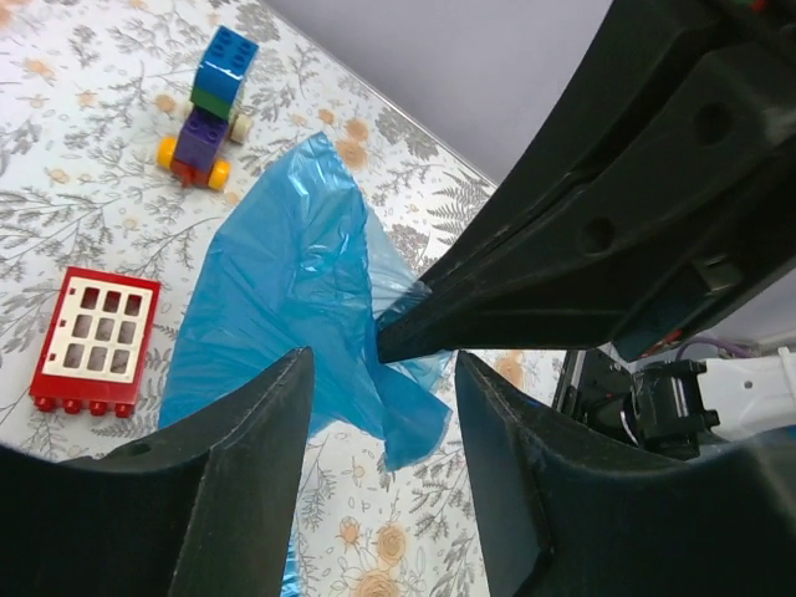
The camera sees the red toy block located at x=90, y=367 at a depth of 0.333 meters.
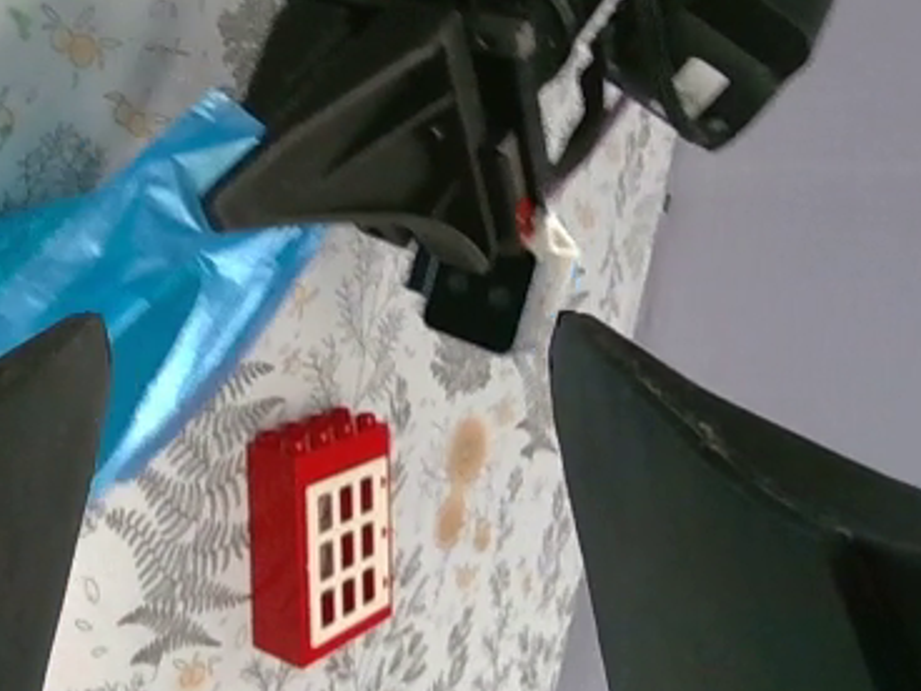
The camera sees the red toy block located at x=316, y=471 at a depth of 0.432 meters.
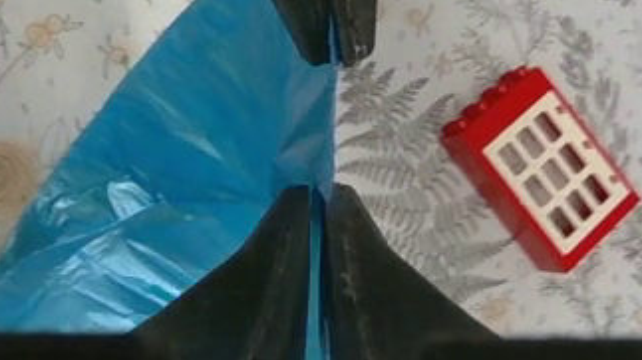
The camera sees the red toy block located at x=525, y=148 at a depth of 0.429 meters.
